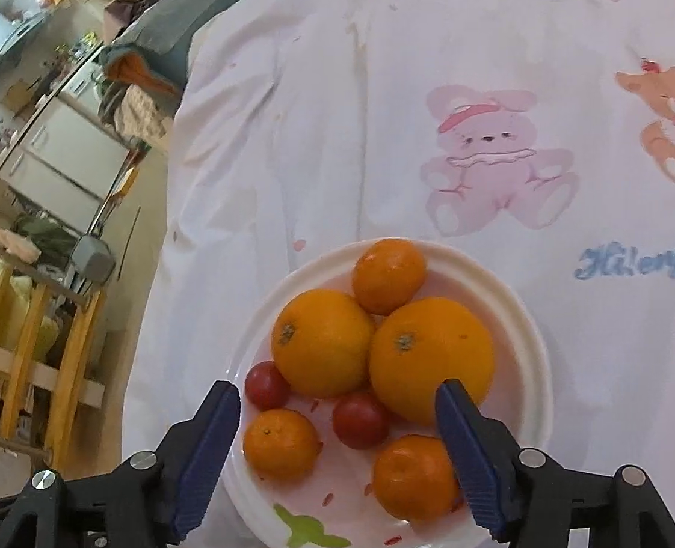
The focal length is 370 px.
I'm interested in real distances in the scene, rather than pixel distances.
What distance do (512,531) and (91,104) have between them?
9.467 feet

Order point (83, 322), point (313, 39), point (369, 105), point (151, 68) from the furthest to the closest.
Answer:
point (83, 322) > point (313, 39) > point (151, 68) > point (369, 105)

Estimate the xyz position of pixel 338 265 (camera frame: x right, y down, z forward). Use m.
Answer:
(0.001, -0.005, 0.239)

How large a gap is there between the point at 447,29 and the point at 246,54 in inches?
10.46

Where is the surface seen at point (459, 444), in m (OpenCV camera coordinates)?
(0.032, 0.044, 0.085)

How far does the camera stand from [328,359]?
186 mm

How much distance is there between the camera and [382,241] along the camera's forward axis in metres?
0.202

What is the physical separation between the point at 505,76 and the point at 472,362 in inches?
9.70

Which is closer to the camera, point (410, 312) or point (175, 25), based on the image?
point (410, 312)

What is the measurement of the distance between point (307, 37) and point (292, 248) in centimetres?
37.0

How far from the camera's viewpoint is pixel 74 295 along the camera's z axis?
119.4cm

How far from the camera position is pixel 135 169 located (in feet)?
6.996

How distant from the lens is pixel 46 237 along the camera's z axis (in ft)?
5.532

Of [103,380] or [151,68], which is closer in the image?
[151,68]

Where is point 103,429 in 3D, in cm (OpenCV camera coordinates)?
(-90.7, 59.2, 113.4)

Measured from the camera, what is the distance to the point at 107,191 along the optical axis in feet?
7.109

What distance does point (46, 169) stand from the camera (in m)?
1.742

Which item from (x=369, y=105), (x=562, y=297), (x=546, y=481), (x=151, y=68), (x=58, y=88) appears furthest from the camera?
(x=58, y=88)

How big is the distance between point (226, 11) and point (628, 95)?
1.819 feet

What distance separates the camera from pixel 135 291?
140.9 centimetres

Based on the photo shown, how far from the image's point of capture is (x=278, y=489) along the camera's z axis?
0.196 m

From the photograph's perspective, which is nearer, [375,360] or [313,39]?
[375,360]

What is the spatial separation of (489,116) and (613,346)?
7.50 inches
